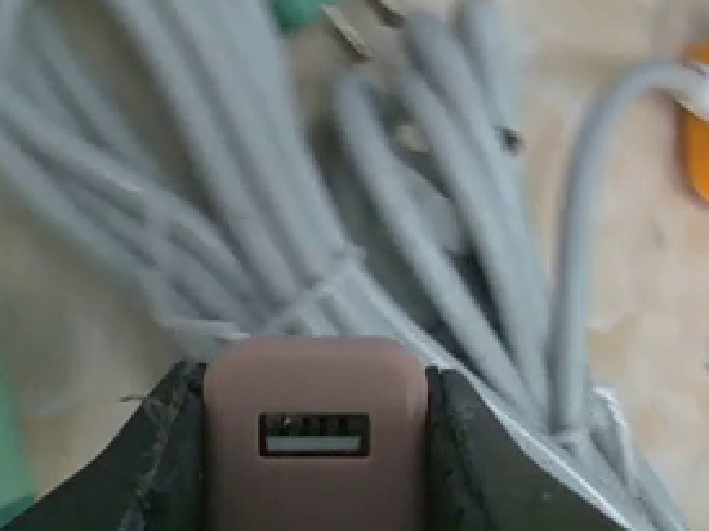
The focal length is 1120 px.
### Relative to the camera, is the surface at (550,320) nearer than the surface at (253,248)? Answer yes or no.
no

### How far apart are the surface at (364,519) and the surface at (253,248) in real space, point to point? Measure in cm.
around 7.9 centimetres

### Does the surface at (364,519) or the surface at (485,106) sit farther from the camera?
the surface at (485,106)

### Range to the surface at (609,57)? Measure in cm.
around 29.7 centimetres

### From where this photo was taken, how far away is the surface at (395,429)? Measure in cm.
around 12.5 centimetres

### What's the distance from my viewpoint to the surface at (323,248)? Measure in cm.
around 19.8 centimetres

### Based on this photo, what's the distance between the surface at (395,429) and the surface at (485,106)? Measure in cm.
around 10.5 centimetres

